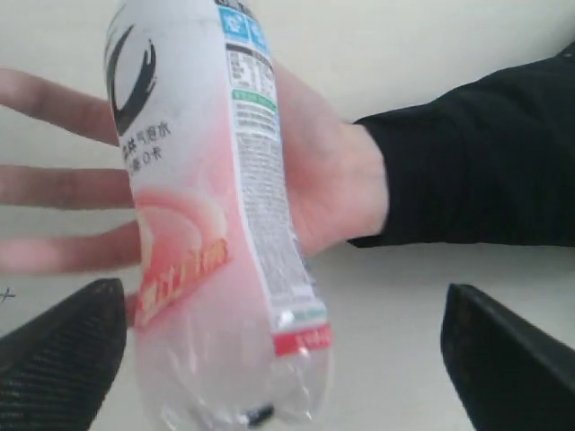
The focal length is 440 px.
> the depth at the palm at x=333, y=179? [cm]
~18.3cm.
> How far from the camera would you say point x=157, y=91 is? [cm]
~12.0cm.
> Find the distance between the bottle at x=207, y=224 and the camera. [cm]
~11.4cm.
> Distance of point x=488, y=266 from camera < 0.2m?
No.
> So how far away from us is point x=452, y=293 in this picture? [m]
~0.115m.
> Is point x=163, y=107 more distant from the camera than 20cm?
No.
